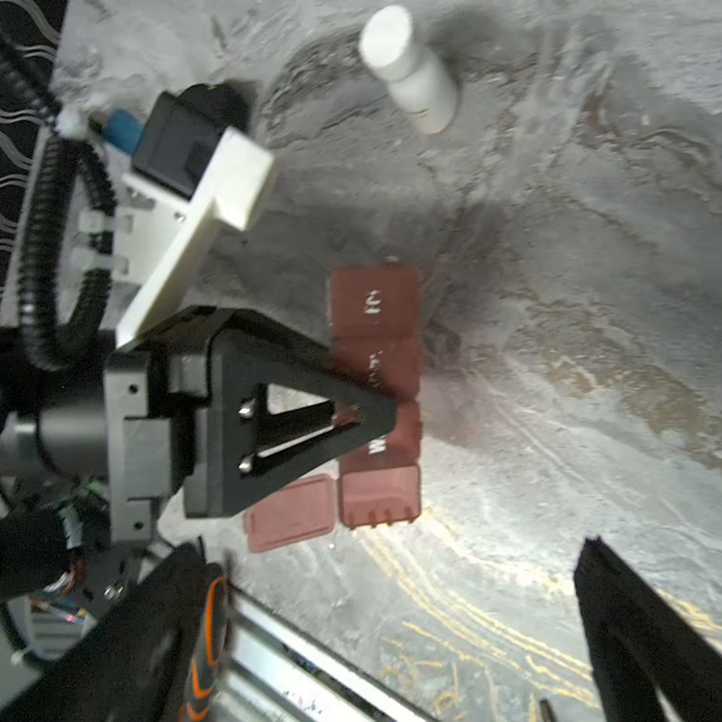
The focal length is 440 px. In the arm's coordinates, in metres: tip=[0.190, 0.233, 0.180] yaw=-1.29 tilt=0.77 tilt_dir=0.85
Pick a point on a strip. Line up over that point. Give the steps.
Strip: pixel (375, 306)
Going straight down, the gripper lands at: (531, 460)
Gap right in the picture: about -0.044 m
Gap up in the picture: about 0.070 m
Picture right, in the arm's axes = (cos(yaw), sin(yaw)) = (cos(-1.29), sin(-1.29)) = (0.277, -0.961)
Picture up, in the arm's axes = (-sin(yaw), cos(yaw)) = (0.961, 0.277)
Move = gap right * picture right + gap up * picture up = -0.044 * (0.277, -0.961) + 0.070 * (0.961, 0.277) = (0.055, 0.062) m
Goal = tip + move = (0.190, 0.233) + (0.055, 0.062) = (0.245, 0.295) m
Length of the move = sqrt(0.055^2 + 0.062^2) = 0.083 m
Lined up already (within 0.02 m)? 0.083 >= 0.02, so no
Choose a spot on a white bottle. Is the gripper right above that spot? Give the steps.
White bottle: pixel (411, 69)
Going straight down, the gripper lands at: (531, 460)
Gap right in the picture: about -0.041 m
Gap up in the picture: about 0.197 m
Picture right, in the arm's axes = (cos(yaw), sin(yaw)) = (cos(-1.29), sin(-1.29)) = (0.277, -0.961)
Picture up, in the arm's axes = (-sin(yaw), cos(yaw)) = (0.961, 0.277)
Move = gap right * picture right + gap up * picture up = -0.041 * (0.277, -0.961) + 0.197 * (0.961, 0.277) = (0.178, 0.094) m
Goal = tip + move = (0.190, 0.233) + (0.178, 0.094) = (0.368, 0.327) m
Length of the move = sqrt(0.178^2 + 0.094^2) = 0.201 m
Lined up (within 0.02 m)? 0.201 >= 0.02, so no
